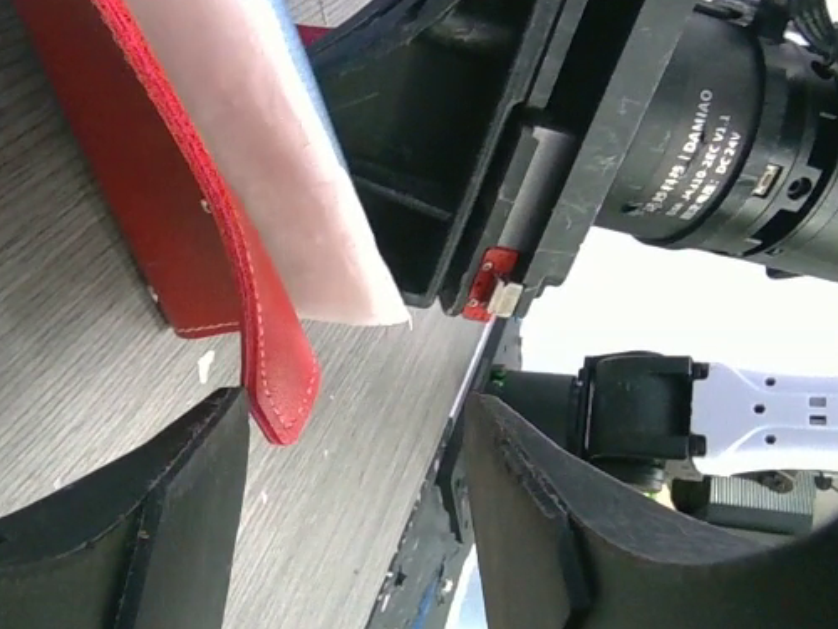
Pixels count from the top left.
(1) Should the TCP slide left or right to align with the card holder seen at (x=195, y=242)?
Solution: Left.
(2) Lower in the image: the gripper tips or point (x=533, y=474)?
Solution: Point (x=533, y=474).
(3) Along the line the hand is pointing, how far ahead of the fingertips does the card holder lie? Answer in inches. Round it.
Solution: 2 in.
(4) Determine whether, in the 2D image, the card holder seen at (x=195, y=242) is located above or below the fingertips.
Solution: Above.
